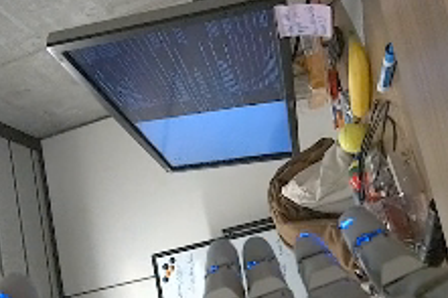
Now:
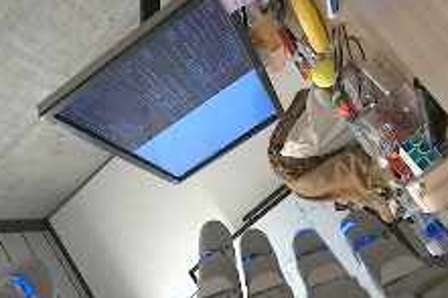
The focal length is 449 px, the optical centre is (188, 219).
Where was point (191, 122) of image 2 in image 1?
[204, 122]
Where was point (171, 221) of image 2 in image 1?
[156, 203]
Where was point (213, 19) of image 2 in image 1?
[262, 34]
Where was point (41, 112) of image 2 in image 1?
[52, 42]
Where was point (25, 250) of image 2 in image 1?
[6, 161]
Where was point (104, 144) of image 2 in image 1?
[107, 103]
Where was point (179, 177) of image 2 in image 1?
[174, 167]
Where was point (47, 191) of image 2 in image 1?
[49, 113]
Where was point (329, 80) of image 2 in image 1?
[354, 146]
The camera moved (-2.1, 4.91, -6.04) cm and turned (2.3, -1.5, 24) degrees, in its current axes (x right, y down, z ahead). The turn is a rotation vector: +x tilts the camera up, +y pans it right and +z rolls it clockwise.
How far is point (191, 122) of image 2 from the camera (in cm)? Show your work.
Match in image 1: (204, 122)
Lens distortion: small, but non-square pixels can throw off triangulation
Estimated depth ≈ 107.1 cm
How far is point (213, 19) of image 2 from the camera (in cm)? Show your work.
Match in image 1: (262, 34)
Lens distortion: small, but non-square pixels can throw off triangulation
Estimated depth ≈ 76.3 cm
